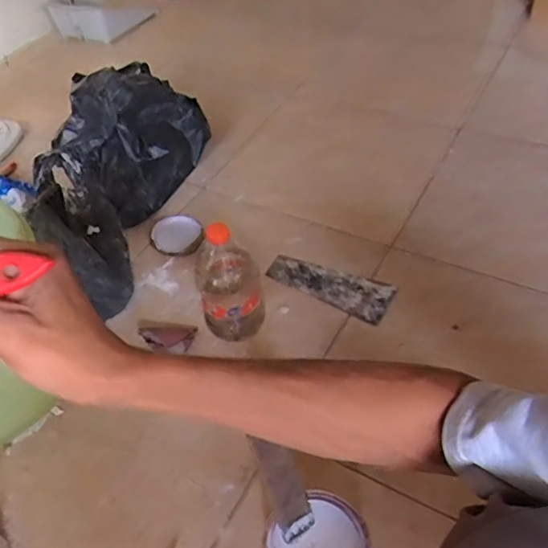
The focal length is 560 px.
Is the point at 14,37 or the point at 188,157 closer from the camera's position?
the point at 188,157

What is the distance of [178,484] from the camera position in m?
0.743

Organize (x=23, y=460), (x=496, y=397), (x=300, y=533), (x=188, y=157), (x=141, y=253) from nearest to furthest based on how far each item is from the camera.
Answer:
1. (x=496, y=397)
2. (x=300, y=533)
3. (x=23, y=460)
4. (x=141, y=253)
5. (x=188, y=157)

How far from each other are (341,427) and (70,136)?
0.982 metres

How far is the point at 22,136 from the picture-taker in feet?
4.364

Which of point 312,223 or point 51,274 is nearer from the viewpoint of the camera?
point 51,274

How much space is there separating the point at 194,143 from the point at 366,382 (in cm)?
93.1

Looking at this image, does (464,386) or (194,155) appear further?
(194,155)

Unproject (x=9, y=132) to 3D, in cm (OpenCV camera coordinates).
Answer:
(-61.8, -33.1, 131.4)

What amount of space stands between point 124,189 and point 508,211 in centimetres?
70.4

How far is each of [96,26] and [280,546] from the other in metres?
1.625

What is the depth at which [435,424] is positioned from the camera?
368 mm

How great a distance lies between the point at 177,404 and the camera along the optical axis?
0.348 metres

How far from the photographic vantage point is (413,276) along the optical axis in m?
0.927

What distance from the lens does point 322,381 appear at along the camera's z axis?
36.3cm

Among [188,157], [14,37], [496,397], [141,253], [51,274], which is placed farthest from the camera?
[14,37]

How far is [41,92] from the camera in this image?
5.149 ft

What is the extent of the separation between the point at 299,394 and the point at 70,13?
172.6cm

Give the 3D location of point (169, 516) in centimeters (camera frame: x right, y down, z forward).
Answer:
(-13.3, 30.7, 71.5)

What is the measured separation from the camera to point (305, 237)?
103.9 centimetres

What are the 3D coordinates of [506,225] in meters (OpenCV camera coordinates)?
(0.407, -0.085, 0.987)

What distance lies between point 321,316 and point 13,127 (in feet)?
2.991

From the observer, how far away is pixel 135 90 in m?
1.117
